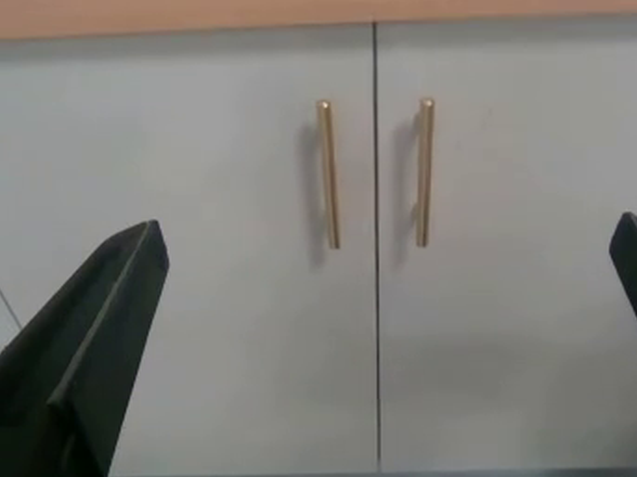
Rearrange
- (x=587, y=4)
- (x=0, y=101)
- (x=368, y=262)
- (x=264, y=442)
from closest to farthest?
1. (x=587, y=4)
2. (x=0, y=101)
3. (x=368, y=262)
4. (x=264, y=442)

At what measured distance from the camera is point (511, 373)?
653 millimetres

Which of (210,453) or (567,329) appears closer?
(567,329)

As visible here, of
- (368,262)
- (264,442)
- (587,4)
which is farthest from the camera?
(264,442)

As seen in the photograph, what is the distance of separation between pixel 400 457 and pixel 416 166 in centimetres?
44.1

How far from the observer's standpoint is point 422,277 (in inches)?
22.22

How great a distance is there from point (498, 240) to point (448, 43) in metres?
0.190

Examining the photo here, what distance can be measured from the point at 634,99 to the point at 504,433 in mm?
447

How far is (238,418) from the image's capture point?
28.08 inches

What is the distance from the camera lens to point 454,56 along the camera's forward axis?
1.398ft

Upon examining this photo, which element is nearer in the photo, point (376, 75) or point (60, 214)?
point (376, 75)

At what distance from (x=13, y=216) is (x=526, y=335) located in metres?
0.496

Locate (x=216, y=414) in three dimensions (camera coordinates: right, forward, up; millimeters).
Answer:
(-121, 708, -208)

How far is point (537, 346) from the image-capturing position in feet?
2.043

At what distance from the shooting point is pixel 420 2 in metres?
0.395

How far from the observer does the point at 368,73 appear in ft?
1.430

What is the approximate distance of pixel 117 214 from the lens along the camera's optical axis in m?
0.523

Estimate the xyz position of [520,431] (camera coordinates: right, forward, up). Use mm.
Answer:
(248, 723, -238)

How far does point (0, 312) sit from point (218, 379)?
0.742 ft

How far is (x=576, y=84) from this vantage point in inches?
17.17

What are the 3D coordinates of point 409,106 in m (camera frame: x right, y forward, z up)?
(0.067, 0.453, 0.098)

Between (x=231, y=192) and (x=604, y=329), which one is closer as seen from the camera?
(x=231, y=192)

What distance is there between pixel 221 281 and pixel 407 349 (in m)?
0.209
